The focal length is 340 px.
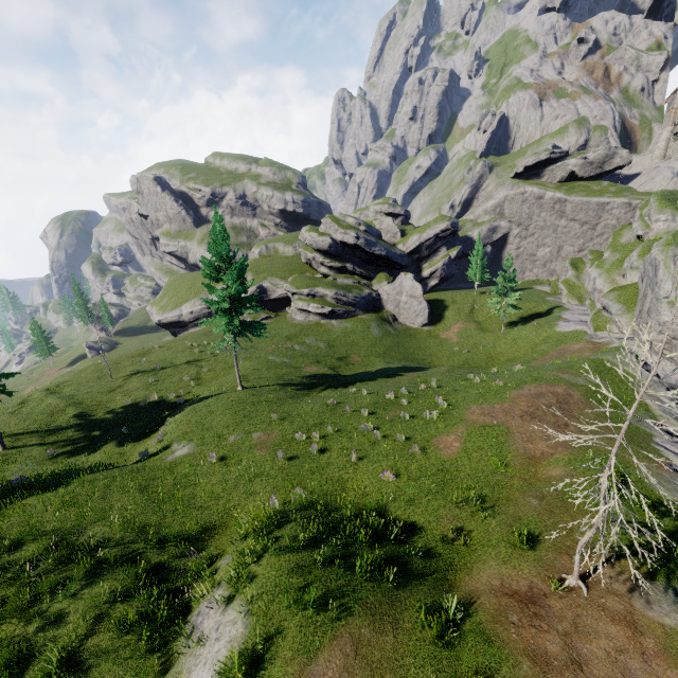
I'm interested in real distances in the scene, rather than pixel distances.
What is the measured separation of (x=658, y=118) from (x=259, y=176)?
90.7m

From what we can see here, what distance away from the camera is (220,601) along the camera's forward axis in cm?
1090

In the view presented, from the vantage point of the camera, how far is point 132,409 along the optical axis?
101 ft

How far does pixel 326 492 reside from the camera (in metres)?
17.0

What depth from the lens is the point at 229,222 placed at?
74.0 metres

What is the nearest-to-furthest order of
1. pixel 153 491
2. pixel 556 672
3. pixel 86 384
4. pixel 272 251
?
1. pixel 556 672
2. pixel 153 491
3. pixel 86 384
4. pixel 272 251

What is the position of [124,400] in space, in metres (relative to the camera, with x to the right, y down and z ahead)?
(-20.21, 5.84, 31.94)

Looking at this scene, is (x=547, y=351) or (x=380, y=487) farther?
(x=547, y=351)

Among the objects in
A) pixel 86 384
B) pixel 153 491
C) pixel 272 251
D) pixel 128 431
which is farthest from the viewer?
pixel 272 251

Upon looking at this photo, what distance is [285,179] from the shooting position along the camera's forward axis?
252 feet

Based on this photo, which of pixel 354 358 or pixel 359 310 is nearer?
pixel 354 358

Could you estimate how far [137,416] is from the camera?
96.9 ft

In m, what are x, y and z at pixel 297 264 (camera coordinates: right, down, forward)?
(-7.68, -13.70, 62.19)

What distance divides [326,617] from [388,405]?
55.3 feet

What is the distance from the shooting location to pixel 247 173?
77.9 m

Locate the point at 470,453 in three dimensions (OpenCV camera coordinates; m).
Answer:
(6.98, 6.08, 17.94)

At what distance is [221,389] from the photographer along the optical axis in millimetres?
31672

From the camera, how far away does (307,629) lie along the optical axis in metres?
9.39

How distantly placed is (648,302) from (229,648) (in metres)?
37.3

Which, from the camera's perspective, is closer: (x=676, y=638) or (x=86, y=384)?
(x=676, y=638)

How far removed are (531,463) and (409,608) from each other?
33.4ft

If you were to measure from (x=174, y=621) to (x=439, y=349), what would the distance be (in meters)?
42.4

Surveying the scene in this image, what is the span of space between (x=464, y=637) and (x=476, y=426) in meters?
12.0
